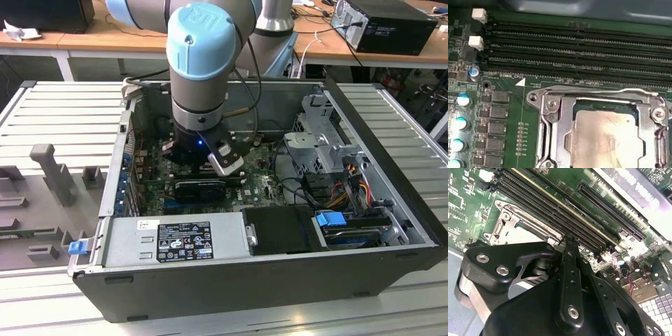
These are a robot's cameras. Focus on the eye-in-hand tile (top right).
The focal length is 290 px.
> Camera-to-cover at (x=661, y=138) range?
approximately 189 millimetres
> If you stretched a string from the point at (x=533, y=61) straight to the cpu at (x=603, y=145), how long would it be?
approximately 72 millimetres
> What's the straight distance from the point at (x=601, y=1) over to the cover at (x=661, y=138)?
approximately 97 millimetres
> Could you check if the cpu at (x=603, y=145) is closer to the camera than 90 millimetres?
no
